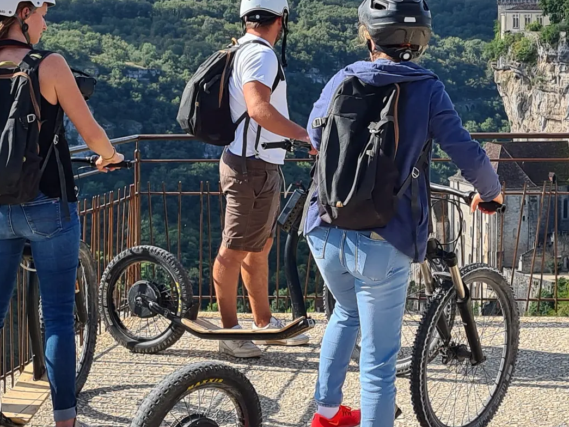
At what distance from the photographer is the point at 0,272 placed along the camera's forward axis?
3484 millimetres

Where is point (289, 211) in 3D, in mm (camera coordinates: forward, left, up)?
(4663, -27, 9)

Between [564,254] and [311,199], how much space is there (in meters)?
49.3

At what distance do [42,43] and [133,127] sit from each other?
9373 millimetres

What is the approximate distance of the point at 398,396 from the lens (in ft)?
14.7

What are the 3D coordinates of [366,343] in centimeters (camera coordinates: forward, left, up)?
(295, -25, -39)

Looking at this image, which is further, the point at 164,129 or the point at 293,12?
the point at 293,12

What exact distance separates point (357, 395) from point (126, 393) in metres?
1.06

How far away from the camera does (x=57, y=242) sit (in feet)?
11.3

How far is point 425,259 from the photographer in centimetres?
345

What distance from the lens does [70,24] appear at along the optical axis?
69.1m

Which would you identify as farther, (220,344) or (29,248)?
(220,344)

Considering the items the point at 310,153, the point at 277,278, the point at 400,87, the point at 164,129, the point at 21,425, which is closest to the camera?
the point at 400,87

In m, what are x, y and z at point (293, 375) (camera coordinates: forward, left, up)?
(4.81, -0.04, -0.78)

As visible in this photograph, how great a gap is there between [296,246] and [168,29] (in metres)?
68.0

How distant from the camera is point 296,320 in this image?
489 centimetres

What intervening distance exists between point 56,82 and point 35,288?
1.02m

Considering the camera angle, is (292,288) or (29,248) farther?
(292,288)

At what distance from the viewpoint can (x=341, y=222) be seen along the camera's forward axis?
9.46ft

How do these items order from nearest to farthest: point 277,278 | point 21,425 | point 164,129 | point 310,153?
point 21,425
point 310,153
point 277,278
point 164,129

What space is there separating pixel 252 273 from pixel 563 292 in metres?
37.3

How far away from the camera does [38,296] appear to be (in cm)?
404

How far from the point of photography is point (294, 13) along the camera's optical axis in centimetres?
7257
